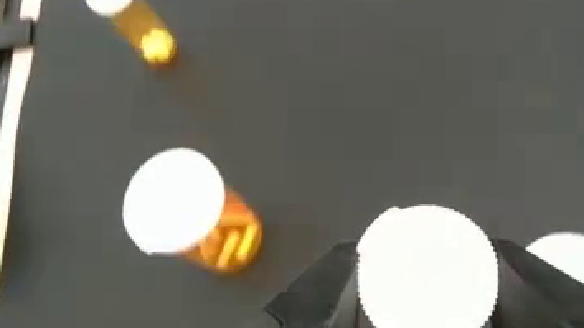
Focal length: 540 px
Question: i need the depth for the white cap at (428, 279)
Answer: 0.094 metres

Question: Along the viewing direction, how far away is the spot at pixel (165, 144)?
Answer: 0.340 metres

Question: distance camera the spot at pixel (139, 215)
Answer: 0.247 metres

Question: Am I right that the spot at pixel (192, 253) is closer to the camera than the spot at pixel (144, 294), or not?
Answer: yes

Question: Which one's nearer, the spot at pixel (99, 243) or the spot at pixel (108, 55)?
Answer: the spot at pixel (99, 243)

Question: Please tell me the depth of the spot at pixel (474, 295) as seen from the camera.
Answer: 0.092 metres

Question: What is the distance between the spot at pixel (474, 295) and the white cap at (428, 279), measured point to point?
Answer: 0.009 metres

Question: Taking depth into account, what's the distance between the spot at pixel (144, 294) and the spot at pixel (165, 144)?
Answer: 0.091 metres

